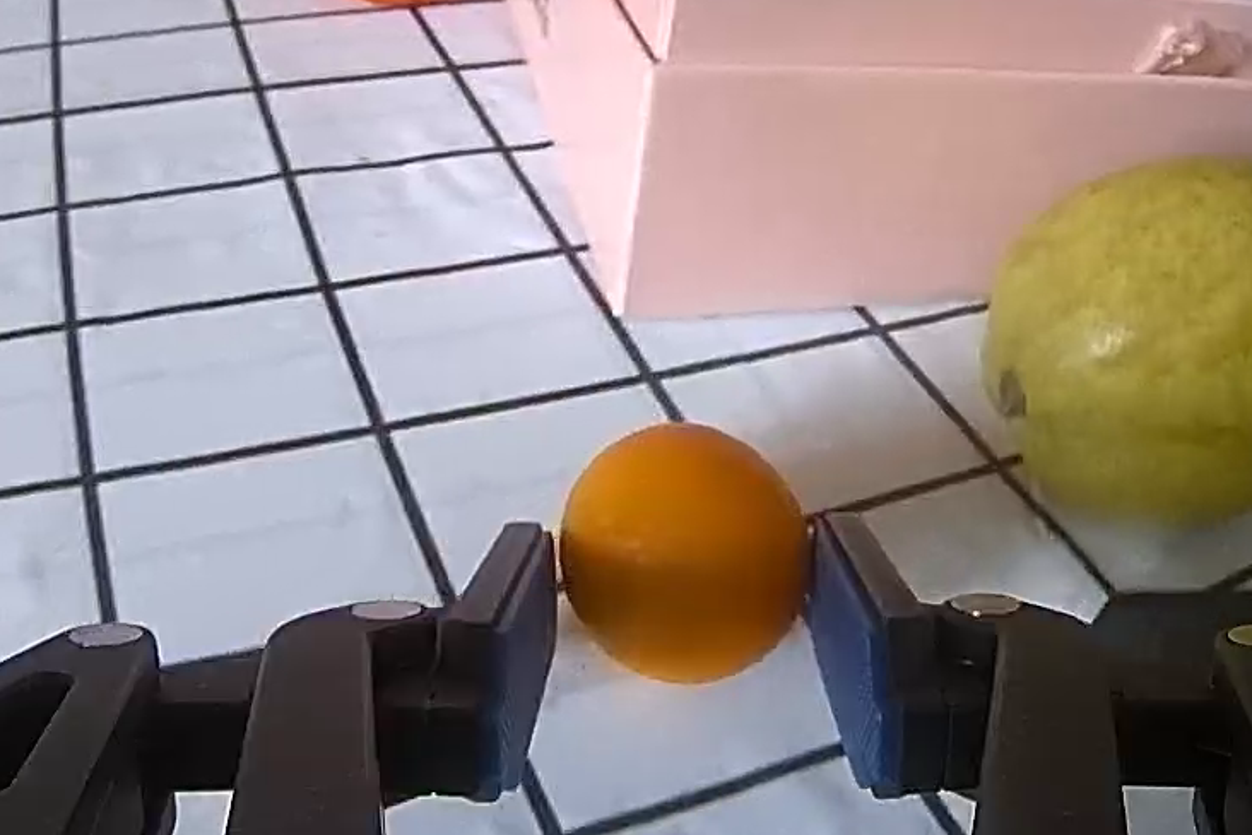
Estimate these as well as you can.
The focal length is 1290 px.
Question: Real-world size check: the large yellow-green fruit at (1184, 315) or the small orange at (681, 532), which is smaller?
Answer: The small orange.

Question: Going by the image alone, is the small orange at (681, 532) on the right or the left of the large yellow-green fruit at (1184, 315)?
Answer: Left.

